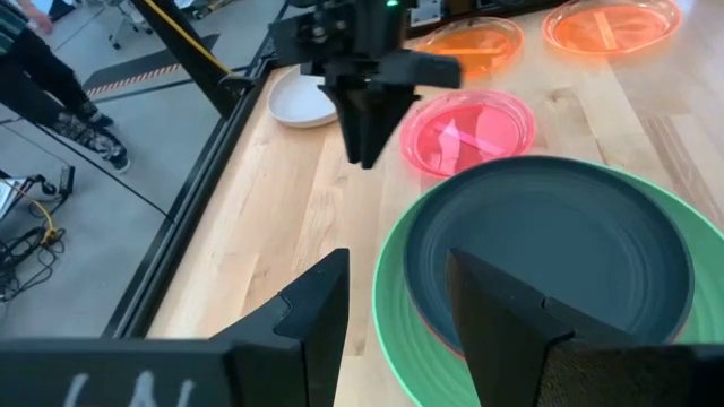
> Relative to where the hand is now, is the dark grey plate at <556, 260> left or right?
Right
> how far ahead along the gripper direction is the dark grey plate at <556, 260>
16.8 centimeters
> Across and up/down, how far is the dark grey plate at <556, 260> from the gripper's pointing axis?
Right 14.5 centimeters, down 8.7 centimeters
